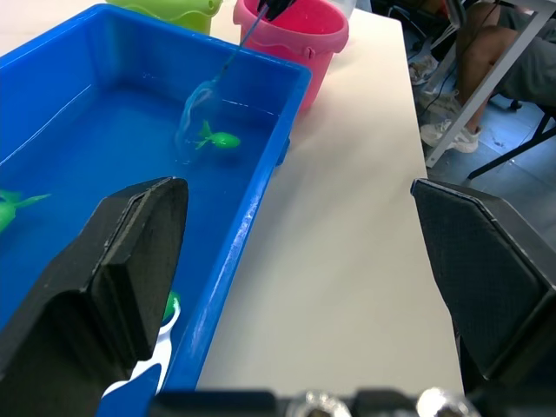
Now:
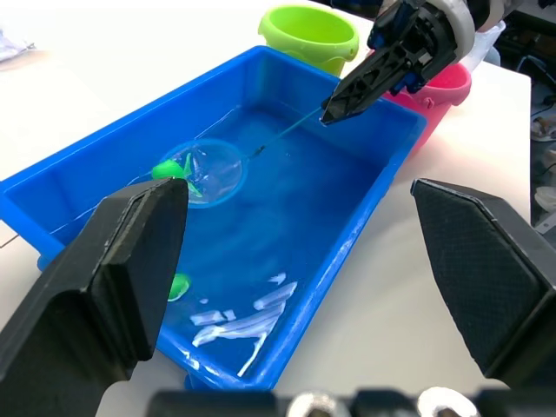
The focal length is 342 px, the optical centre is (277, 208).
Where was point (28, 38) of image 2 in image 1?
out of view
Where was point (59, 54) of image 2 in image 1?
out of view
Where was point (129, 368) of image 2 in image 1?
on the gripper
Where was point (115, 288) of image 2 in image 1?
on the gripper
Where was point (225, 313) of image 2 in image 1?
hidden
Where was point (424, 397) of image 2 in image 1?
on the gripper
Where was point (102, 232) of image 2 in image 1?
on the gripper
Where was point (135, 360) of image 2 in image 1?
on the gripper
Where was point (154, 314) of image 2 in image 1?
on the gripper
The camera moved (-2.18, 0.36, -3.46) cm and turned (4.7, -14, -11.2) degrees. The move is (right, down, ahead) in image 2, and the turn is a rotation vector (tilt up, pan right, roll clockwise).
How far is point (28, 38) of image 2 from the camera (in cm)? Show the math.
Match in image 1: out of view, so can't triangulate
Depth by eye ≈ 47.1 cm
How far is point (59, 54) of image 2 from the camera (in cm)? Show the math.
Match in image 1: out of view, so can't triangulate
Depth by eye ≈ 46.9 cm
